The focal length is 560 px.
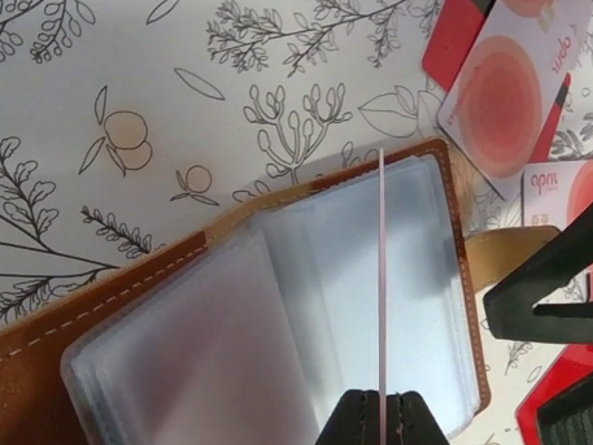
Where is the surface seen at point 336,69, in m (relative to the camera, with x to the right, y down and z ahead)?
(0.012, -0.045, 0.165)

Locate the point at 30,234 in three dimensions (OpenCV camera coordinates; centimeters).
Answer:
(-5.4, 0.2, 12.4)

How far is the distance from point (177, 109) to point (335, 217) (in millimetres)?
49

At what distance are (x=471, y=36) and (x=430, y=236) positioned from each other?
77 mm

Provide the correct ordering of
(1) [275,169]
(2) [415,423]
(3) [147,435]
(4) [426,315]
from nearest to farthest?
(2) [415,423] → (3) [147,435] → (1) [275,169] → (4) [426,315]

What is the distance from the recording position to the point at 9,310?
0.401 feet

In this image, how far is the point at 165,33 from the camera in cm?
13.6

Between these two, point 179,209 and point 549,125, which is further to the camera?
point 549,125

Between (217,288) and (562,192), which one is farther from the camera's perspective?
(562,192)

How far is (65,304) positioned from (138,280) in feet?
0.049

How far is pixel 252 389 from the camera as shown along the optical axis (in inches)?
5.02

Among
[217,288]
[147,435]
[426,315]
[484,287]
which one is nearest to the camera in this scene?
[147,435]

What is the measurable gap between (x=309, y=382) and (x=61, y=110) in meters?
0.088

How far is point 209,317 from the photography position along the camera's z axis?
0.119 meters

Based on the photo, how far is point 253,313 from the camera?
132 millimetres

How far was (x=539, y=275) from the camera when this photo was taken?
154 millimetres

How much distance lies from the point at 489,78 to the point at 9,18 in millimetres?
155

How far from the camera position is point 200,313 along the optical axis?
11.6cm

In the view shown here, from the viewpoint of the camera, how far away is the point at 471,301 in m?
0.198

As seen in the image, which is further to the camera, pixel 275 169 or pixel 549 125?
pixel 549 125

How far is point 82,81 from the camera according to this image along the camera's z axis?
127mm

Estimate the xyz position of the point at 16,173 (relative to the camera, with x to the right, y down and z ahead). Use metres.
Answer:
(-0.056, -0.010, 0.121)

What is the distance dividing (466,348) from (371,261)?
0.195 feet
